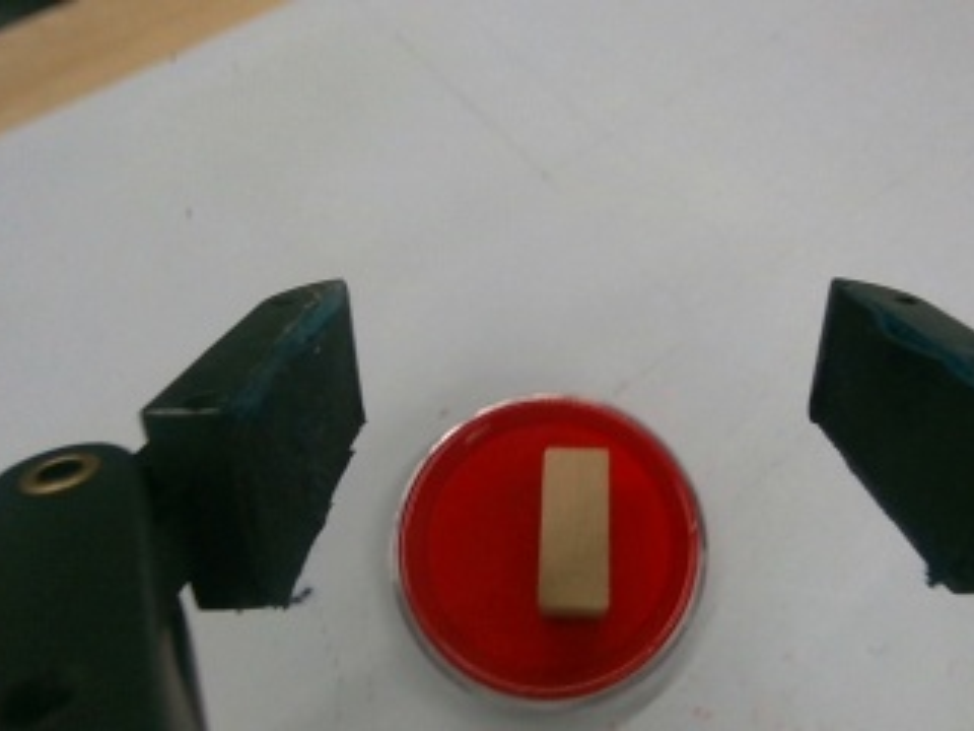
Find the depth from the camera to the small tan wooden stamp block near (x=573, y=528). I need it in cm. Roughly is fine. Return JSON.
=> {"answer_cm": 15}
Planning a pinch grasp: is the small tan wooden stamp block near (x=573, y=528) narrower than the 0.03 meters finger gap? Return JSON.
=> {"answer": true}
